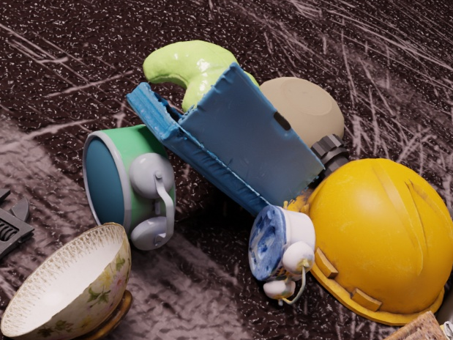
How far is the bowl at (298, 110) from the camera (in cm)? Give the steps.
Endpoints: (287, 76), (340, 138)
Physical size ≈ 12.2 cm
Apparent size = √((340 - 287)² + (138 - 76)²) = 82 px
Focal length ≈ 670 px
Distance from the camera = focal length · physical size / apparent size = 670 · 12.2 / 82 = 99.7 cm
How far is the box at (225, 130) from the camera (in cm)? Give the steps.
Endpoints: (144, 82), (256, 215)
Physical size ≈ 19.7 cm
Apparent size = √((256 - 144)² + (215 - 82)²) = 174 px
Distance from the camera = focal length · physical size / apparent size = 670 · 19.7 / 174 = 75.9 cm
